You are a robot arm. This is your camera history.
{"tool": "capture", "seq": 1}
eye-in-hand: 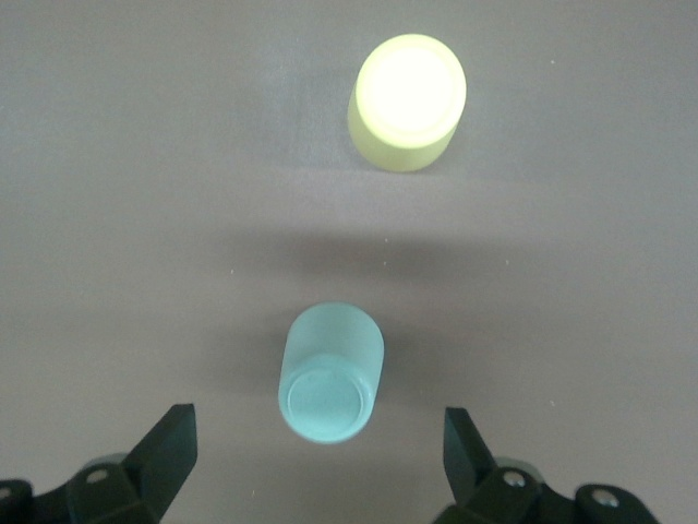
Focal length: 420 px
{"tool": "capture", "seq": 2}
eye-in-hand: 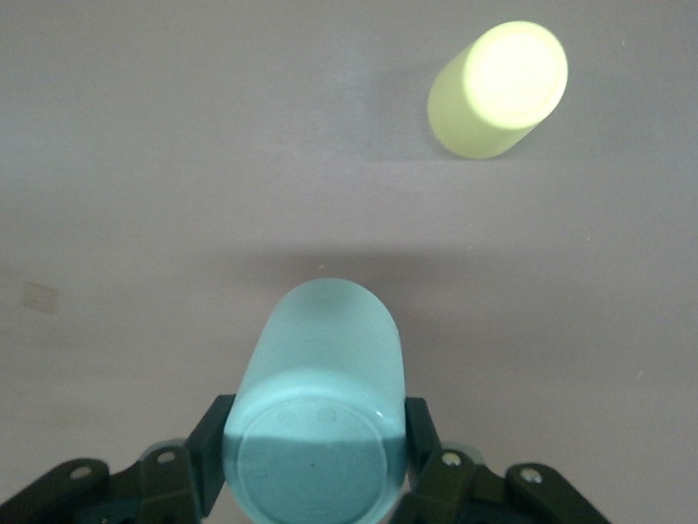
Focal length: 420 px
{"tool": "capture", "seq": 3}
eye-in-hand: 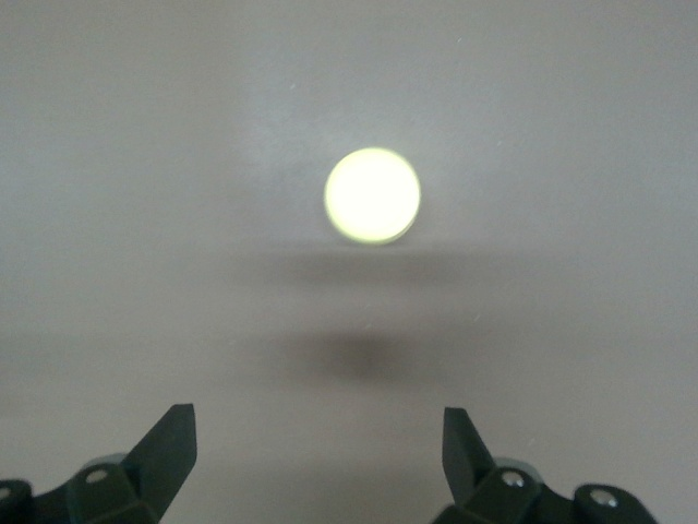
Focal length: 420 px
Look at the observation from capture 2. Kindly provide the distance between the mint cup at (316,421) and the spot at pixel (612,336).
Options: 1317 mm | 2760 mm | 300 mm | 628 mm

300 mm

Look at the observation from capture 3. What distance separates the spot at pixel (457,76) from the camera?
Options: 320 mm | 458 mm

320 mm

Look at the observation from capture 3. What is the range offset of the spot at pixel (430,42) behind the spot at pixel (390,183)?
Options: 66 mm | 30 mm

66 mm

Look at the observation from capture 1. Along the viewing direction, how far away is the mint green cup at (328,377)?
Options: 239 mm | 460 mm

239 mm

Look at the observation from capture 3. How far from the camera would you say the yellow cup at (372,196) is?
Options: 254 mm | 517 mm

254 mm

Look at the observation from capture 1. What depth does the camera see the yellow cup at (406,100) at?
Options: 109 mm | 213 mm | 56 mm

213 mm

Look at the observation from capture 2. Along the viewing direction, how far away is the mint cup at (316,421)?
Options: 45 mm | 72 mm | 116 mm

116 mm

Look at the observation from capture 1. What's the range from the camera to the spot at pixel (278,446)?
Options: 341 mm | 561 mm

341 mm

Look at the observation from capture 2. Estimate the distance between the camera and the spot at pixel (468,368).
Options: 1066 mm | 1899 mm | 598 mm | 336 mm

336 mm

